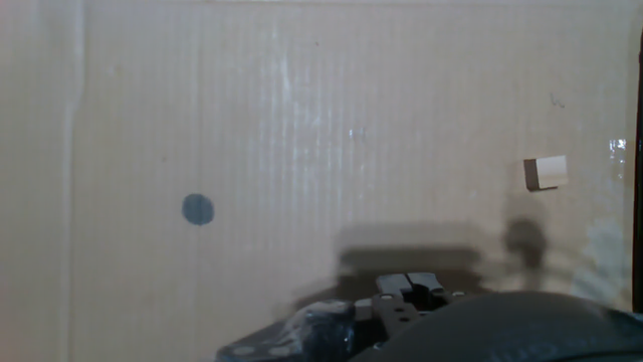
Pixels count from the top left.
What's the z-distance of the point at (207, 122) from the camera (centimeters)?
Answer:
32cm
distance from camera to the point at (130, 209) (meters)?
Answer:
0.32m
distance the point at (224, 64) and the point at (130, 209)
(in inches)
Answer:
5in
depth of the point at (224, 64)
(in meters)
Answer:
0.32m
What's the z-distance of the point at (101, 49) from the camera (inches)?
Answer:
12in
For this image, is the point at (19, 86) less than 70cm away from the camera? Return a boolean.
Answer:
true
